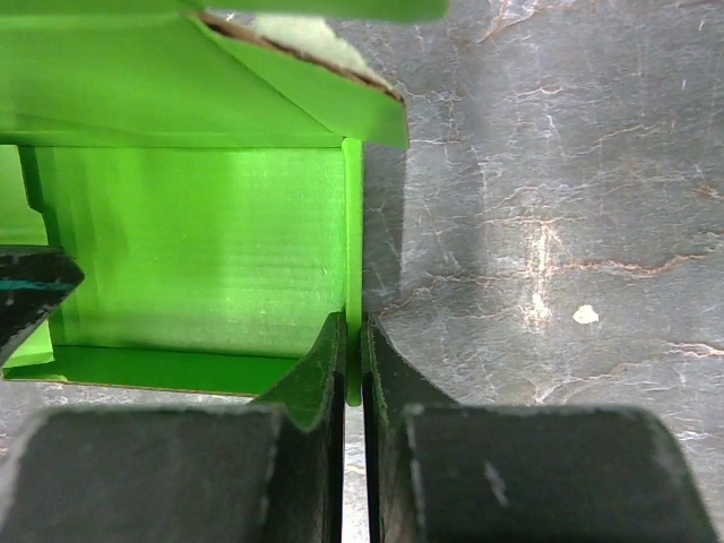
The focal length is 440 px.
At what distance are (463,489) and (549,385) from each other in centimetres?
12.6

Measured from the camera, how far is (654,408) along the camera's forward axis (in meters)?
0.14

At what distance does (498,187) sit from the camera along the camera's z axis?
14.0cm

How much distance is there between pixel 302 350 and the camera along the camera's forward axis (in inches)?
6.34

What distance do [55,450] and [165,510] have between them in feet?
0.03

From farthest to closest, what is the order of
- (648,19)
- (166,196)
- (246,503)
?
(166,196)
(648,19)
(246,503)

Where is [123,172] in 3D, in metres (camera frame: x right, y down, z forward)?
(-0.086, -0.036, 0.159)

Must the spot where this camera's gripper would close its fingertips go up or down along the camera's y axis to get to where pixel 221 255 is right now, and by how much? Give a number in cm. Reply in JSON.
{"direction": "up", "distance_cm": 2.4}

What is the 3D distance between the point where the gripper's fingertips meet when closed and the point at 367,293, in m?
0.01

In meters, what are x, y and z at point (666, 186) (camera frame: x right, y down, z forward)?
(0.091, -0.026, 0.130)

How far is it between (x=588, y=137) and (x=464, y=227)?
45mm

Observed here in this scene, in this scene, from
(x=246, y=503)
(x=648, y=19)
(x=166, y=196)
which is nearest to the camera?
(x=246, y=503)

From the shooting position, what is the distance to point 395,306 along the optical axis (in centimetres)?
15.4

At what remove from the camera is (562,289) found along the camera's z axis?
0.14 meters

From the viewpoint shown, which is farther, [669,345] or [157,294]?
[157,294]

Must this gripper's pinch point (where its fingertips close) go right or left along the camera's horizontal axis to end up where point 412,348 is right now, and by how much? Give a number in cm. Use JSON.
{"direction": "right", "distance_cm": 2.1}

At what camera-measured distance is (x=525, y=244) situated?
142mm

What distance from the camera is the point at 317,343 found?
0.383 ft

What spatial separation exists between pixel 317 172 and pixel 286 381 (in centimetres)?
7.9

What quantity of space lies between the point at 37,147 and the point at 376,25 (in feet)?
0.42

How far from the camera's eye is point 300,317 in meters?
0.16

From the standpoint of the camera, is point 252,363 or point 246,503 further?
point 252,363

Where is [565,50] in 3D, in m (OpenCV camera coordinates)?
(0.061, -0.066, 0.130)

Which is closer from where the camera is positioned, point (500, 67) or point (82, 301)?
point (500, 67)

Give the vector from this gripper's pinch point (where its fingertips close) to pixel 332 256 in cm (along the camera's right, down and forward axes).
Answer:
(-0.7, -2.4, 0.3)

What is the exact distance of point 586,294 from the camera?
0.460ft

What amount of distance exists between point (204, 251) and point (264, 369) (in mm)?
48
